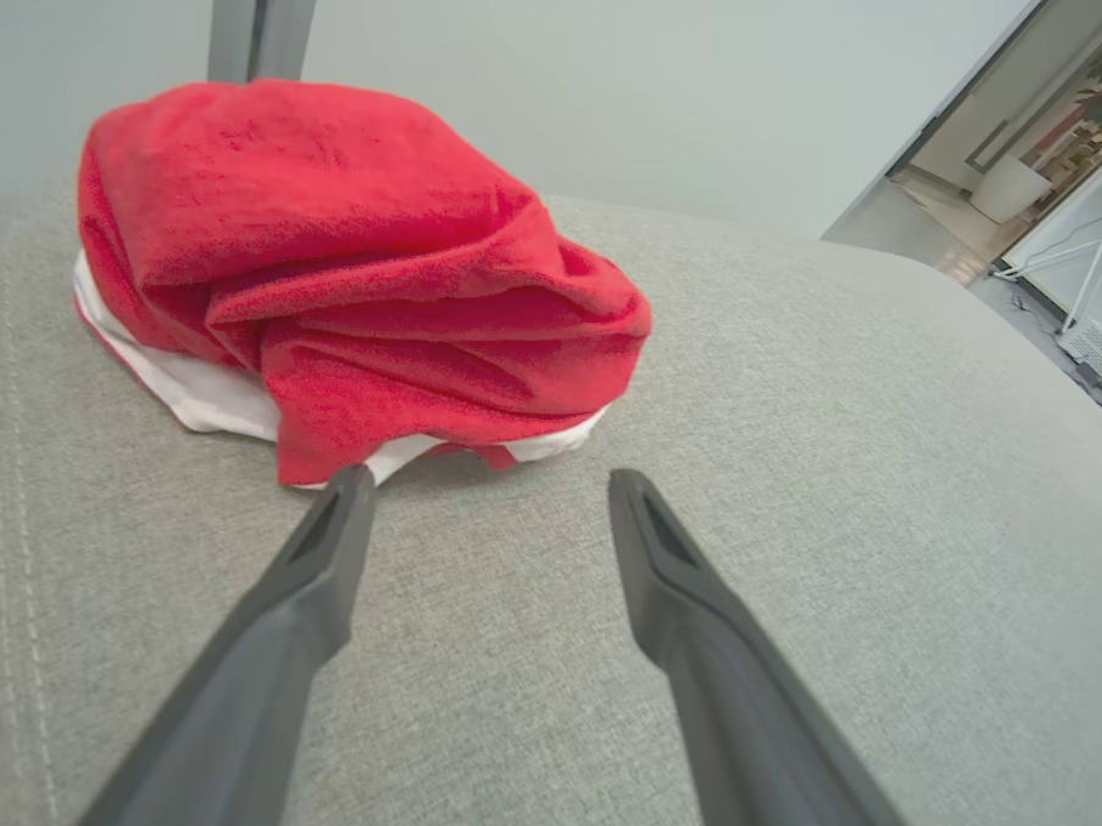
**How long is the plain red garment at its longest point, in mm? Tell me briefly.**
About 138 millimetres, I think.

**The plain red garment width, in mm? Tell me briefly.**
89 millimetres, roughly.

**The plain red garment is how far from the camera, in mm? Tell me briefly.**
Roughly 152 millimetres.

